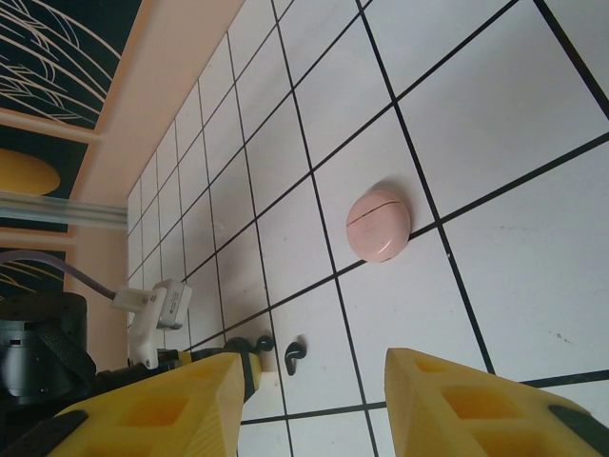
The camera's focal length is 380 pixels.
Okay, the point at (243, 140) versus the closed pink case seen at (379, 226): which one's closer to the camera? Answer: closed pink case seen at (379, 226)
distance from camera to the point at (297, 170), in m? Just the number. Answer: 0.364
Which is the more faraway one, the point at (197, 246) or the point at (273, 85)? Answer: point at (197, 246)
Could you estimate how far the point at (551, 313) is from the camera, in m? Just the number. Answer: 0.185
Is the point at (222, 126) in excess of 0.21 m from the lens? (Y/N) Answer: Y
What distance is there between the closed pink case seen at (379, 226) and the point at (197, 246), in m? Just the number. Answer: 0.345
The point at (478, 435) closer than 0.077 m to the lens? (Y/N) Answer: Y
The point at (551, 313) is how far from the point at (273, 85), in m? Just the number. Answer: 0.343
